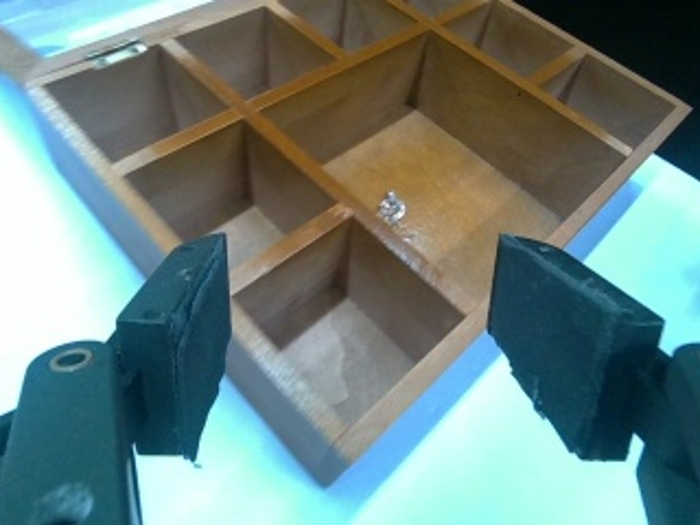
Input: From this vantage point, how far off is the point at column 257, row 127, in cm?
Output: around 19.1 cm
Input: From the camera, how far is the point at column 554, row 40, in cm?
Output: around 27.9 cm
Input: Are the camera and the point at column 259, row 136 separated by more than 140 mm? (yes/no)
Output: yes
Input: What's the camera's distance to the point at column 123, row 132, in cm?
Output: around 22.9 cm
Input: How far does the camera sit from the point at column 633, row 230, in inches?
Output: around 10.8 in
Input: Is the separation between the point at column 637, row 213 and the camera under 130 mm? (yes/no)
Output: no
